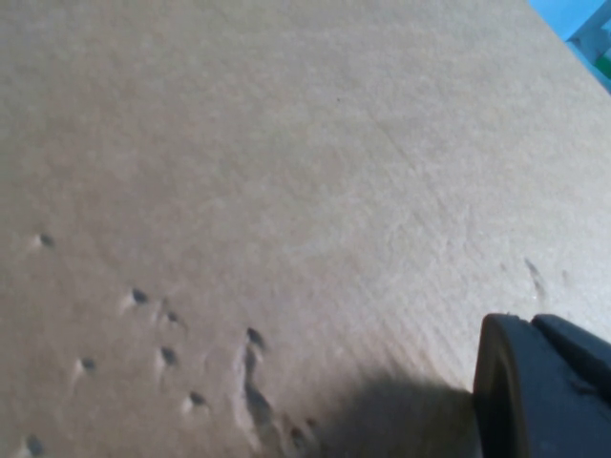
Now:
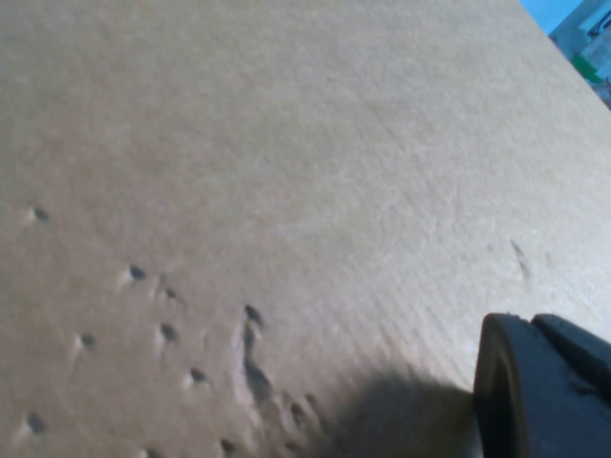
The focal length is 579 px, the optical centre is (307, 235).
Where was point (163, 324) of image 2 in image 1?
[164, 348]
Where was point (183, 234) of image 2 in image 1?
[187, 257]
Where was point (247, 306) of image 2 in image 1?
[250, 329]
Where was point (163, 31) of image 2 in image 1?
[173, 56]
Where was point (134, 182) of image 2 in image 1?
[139, 207]
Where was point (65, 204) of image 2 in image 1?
[71, 230]
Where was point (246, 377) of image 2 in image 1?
[246, 401]
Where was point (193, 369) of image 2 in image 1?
[192, 393]
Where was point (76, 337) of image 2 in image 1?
[77, 361]
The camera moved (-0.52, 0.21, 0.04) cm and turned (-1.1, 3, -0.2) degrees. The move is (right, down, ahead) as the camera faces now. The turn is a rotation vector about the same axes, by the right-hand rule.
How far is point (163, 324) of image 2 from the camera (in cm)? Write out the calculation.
Match in image 1: (164, 348)
Lens distortion: small
With the camera's turn undone = (164, 348) rotated by (1.1, -3, 0.2) degrees = (132, 337)
Shift in x = 132 − 163 = -31 px
Pixels from centre = 132 − 307 = -175 px
Depth = (focal length × move right − pixels from centre × move ahead) / shift = (579 × (-0.52) − (-175) × 0.04) / (-31) = (-301.08 − (-7)) / (-31) = -294.08 / (-31) = 9.5 cm
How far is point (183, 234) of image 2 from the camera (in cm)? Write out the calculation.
Match in image 1: (187, 257)
Lens distortion: small
With the camera's turn undone = (187, 257) rotated by (1.1, -3, 0.2) degrees = (155, 246)
Shift in x = 155 − 183 = -28 px
Pixels from centre = 155 − 307 = -152 px
Depth = (focal length × move right − pixels from centre × move ahead) / shift = (579 × (-0.52) − (-152) × 0.04) / (-28) = (-301.08 − (-6.08)) / (-28) = -295 / (-28) = 10.5 cm
